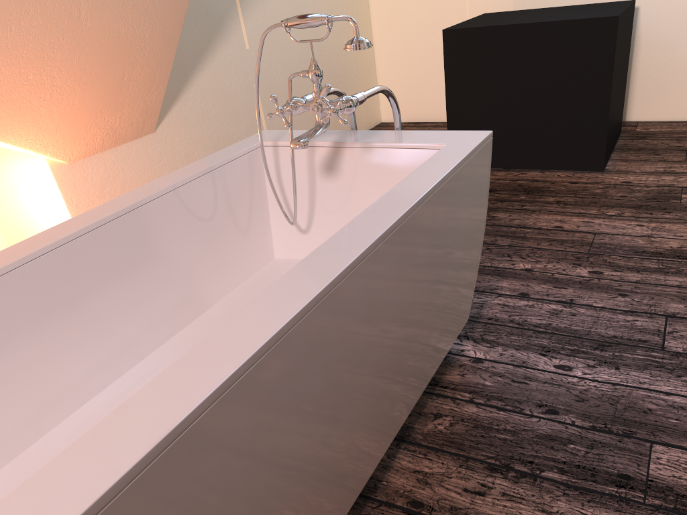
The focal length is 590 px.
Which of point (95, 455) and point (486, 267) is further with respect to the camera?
point (486, 267)

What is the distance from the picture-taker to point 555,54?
3036 mm

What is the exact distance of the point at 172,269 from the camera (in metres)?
1.63

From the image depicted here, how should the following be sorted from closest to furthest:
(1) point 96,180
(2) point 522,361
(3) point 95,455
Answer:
(3) point 95,455 → (2) point 522,361 → (1) point 96,180

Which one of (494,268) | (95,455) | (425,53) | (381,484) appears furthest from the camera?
(425,53)

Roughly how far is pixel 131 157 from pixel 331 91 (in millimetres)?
1310

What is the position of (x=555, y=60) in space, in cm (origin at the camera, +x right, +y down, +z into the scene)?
(109, -114, 305)

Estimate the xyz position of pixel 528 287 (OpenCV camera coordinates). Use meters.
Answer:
(0.69, 0.02, 2.21)

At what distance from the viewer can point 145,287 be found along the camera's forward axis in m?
1.55

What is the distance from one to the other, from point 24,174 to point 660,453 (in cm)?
246

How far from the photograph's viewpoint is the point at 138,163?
2.73 metres

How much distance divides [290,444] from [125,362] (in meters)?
0.71

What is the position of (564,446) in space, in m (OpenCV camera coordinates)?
(0.56, 0.42, 1.50)

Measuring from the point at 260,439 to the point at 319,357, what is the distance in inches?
6.9

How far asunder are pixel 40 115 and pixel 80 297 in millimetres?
1045

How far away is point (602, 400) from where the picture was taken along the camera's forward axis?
162cm

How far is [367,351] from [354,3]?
12.5 feet

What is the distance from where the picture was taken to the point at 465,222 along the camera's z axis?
160 centimetres

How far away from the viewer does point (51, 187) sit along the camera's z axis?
2.40m

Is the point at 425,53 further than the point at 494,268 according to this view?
Yes

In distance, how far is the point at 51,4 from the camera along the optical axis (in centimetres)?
181

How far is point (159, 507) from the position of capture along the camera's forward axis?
0.70 meters

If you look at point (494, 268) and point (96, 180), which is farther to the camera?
point (96, 180)
